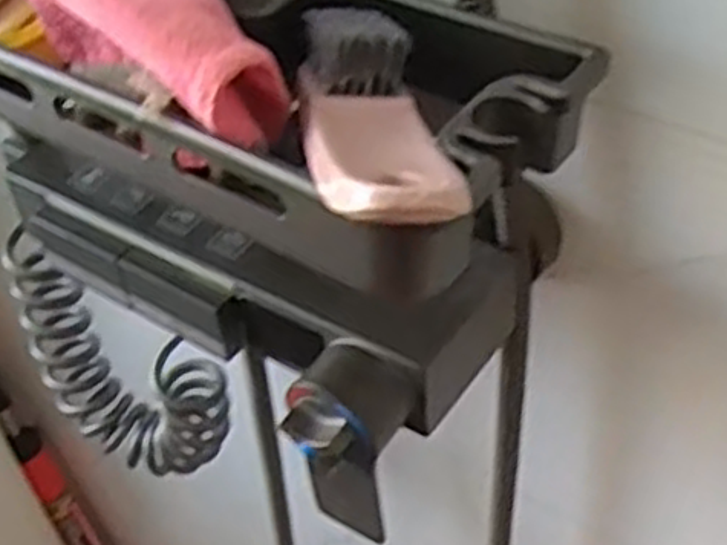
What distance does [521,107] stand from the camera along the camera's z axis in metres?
0.319

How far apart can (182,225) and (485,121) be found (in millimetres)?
189

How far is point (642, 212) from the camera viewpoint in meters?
0.423

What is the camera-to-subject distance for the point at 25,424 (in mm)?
1216

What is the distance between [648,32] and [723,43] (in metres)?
0.026

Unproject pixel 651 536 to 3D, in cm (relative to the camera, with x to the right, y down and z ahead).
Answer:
(16.3, 15.1, 58.6)

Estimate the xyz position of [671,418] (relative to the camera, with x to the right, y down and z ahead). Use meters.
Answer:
(0.154, 0.074, 0.517)

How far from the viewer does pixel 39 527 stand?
1.219m

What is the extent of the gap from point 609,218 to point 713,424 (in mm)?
136

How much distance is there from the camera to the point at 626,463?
1.832 ft

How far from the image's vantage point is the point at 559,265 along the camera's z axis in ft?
1.553

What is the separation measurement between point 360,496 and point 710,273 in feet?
0.564

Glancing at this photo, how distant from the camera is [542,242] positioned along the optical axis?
0.460 meters

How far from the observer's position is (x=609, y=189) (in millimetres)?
426

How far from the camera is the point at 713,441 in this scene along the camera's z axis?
0.512 meters

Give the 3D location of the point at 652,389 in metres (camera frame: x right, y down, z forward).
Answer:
(0.142, 0.058, 0.509)

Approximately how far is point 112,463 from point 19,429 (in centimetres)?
12.8
